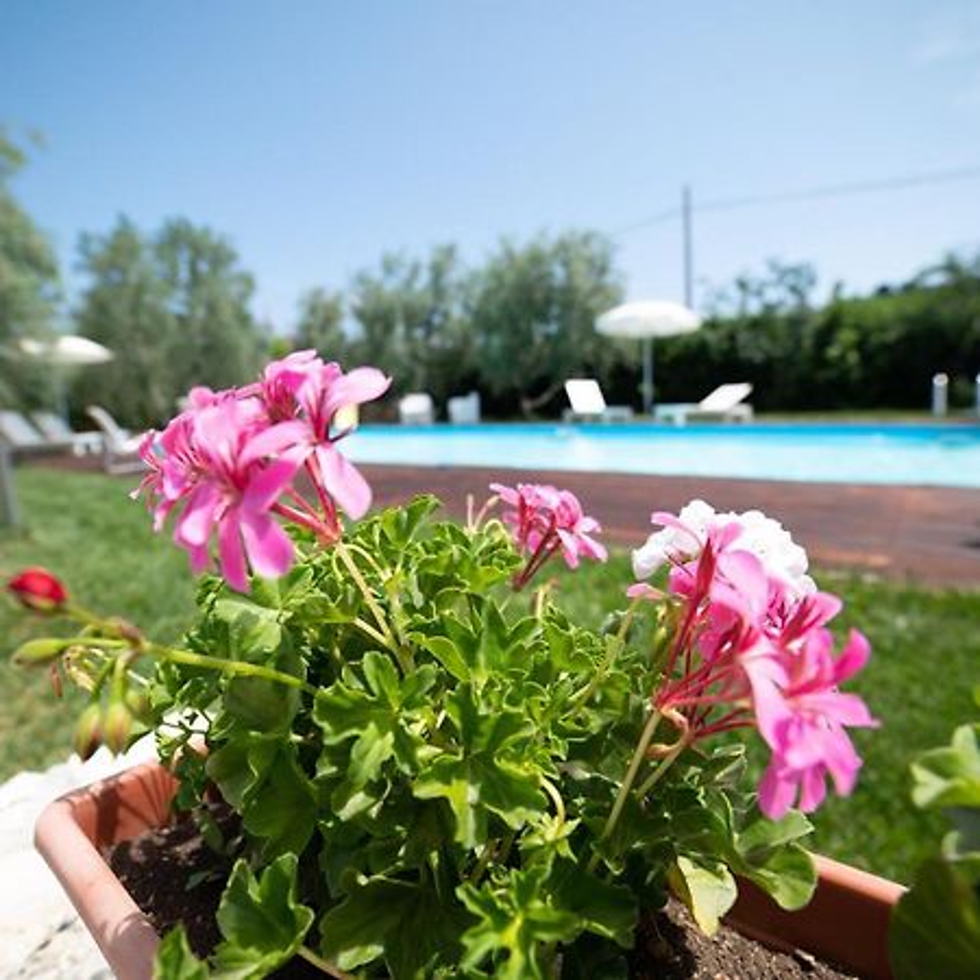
Query: Given 25 centimetres, is the flower cluster at <756, 650> nearer the camera than that?
Result: no
Query: What is the true 3D distance from the white geranium flower at <750, 541> to the plant stem at <229, 667> in centimetres?
Result: 20.6
Query: How far is the flower cluster at <756, 650> away from the point at <356, 795> in centimetres?
Result: 16.3
Query: Determine whether the plant stem at <229, 667> is positioned farther from the camera than the point at <828, 837>.
Result: no
